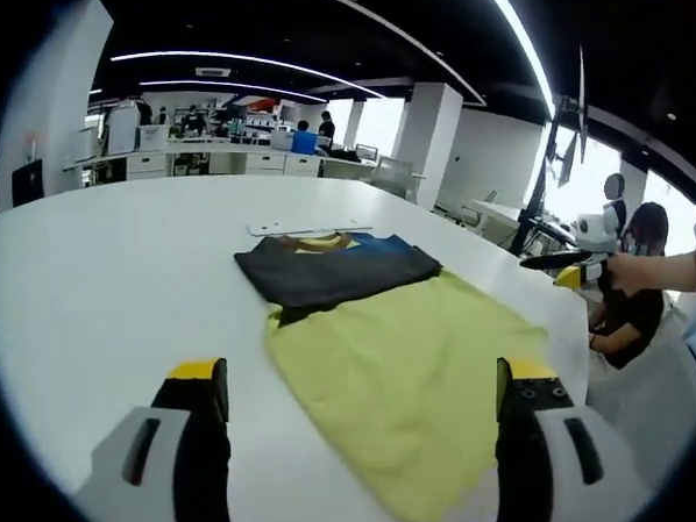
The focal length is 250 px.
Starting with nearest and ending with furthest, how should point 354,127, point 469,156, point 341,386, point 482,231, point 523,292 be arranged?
point 341,386, point 523,292, point 482,231, point 469,156, point 354,127

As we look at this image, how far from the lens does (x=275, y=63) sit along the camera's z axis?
344.0 cm

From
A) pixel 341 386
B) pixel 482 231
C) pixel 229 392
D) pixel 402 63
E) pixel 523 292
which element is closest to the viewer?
pixel 229 392

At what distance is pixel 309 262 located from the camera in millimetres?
361

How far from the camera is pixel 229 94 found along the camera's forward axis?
4671 millimetres

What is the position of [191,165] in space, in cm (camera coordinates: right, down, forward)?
(-277.4, -165.7, 344.0)

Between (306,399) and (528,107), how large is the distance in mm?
5194

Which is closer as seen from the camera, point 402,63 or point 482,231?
point 482,231

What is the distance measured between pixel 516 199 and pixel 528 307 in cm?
448.7

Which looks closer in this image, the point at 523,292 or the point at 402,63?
the point at 523,292

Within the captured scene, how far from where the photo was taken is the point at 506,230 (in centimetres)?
205.9

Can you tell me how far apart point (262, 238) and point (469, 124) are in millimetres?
5316

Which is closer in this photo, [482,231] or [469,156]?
[482,231]

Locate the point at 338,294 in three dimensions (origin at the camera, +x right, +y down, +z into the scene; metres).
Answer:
(-0.012, 0.042, 0.301)

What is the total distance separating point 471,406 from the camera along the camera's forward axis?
0.605 ft

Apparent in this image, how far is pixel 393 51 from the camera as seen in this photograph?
2.735m

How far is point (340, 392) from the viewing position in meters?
0.186

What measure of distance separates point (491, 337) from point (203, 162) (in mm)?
4682

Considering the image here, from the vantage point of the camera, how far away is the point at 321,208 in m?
0.644

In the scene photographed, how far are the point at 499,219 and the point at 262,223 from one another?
208.2cm

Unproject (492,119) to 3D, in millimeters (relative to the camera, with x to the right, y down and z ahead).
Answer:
(2866, -2850, 3671)

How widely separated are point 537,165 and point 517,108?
1.214m

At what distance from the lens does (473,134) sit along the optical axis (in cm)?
408.0
